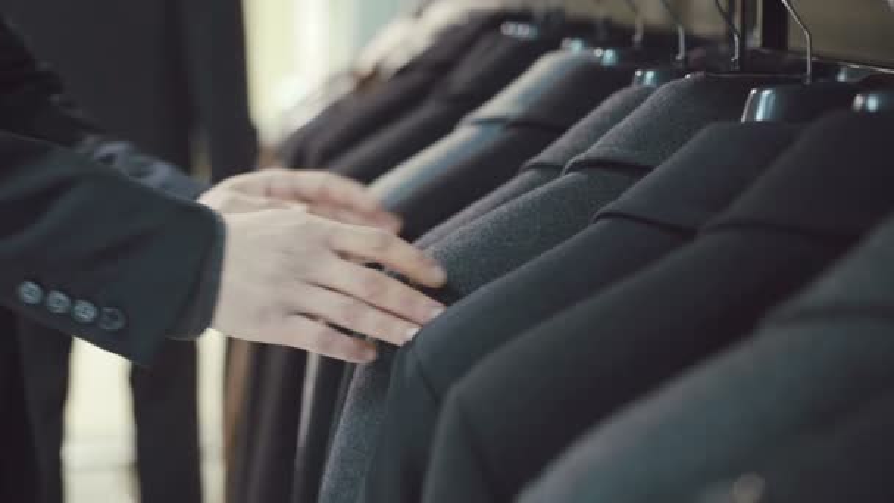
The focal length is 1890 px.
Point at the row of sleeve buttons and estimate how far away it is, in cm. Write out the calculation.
Pixel: (71, 308)
Opposite edges: (18, 290), (125, 325)
Size in the image = √((125 − 18)² + (325 − 290)²) = 113 px
Actual size ≈ 6.8 cm
Depth = focal length × actual size ÷ size in the image = 1890 × 6.8 ÷ 113 = 113.7 cm
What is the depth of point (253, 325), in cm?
109.5
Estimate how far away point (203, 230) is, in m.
1.102
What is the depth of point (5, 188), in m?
1.124
